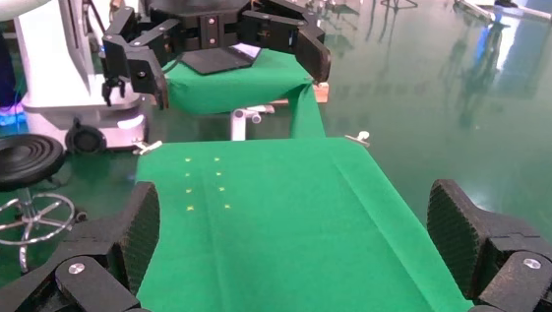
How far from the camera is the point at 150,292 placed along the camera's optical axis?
2.200 feet

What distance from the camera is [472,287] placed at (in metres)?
0.12

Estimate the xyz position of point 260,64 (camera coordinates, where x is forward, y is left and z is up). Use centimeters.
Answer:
(163.4, 6.1, 34.5)

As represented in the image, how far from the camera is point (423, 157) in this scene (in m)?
2.11

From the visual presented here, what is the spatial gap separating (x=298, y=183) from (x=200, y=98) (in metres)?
0.71

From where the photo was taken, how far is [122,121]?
2086 millimetres

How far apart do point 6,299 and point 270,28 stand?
25.5 centimetres

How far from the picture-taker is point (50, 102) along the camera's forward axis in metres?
1.98

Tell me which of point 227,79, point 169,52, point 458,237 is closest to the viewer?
point 458,237

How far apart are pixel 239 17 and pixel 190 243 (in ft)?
1.78

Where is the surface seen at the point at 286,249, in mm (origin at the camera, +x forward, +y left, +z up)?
(758, -19, -166)

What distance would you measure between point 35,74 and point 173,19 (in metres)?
1.91

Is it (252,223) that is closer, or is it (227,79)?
(252,223)

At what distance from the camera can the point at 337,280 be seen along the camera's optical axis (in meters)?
0.69

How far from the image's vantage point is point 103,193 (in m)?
1.78

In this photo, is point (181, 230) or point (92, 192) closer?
point (181, 230)

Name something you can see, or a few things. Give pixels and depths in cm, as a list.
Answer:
- green cloth table [290, 223]: 81.9 cm
- black stool [12, 164]: 127.1 cm

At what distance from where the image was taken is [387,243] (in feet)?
2.53
